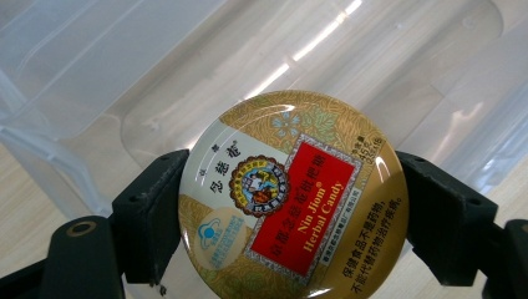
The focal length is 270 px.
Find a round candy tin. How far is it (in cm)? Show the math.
Pixel: (294, 202)
Opposite edges: (181, 194), (406, 194)
Size in the image = 406 - 181 = 225 px
Physical size ≈ 6.7 cm
Distance = focal length · physical size / size in the image = 270 · 6.7 / 225 = 8.0 cm
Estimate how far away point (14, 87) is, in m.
0.226
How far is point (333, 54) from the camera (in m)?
0.225
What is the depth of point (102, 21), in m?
0.232
